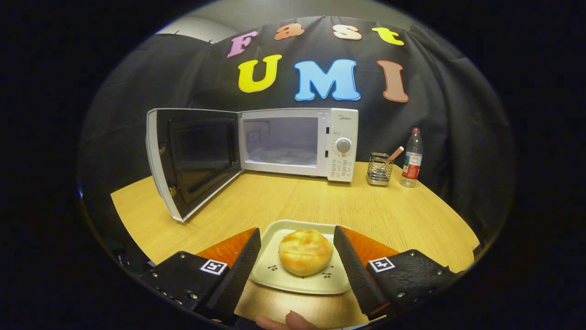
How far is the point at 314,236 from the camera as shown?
0.572 ft

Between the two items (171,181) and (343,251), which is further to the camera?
(171,181)

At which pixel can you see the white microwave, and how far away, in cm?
(341, 141), 40.2 cm

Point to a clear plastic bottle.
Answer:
(412, 158)

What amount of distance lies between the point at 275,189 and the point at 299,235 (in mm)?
256

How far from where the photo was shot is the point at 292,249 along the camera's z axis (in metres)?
0.16

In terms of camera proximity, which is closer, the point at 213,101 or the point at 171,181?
the point at 171,181

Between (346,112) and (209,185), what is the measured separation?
1.438ft

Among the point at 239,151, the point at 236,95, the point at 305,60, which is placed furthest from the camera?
the point at 236,95

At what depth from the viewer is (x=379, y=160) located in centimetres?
41.0

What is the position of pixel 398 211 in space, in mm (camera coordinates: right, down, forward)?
(245, 114, 288)

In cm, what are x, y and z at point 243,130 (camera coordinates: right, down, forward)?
(-18.1, -15.5, 46.9)

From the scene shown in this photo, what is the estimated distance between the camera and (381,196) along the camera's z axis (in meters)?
0.37

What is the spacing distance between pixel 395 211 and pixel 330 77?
743 millimetres

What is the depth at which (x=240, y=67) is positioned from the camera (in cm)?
71.5

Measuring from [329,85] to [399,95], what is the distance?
1.242ft

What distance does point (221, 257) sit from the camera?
8.0 centimetres

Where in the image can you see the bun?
[305,251]

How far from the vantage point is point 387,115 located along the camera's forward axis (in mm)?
600

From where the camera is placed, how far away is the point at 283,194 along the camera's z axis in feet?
1.30

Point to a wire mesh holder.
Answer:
(379, 171)

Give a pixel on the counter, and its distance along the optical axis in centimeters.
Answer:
[293,202], 36.1 centimeters
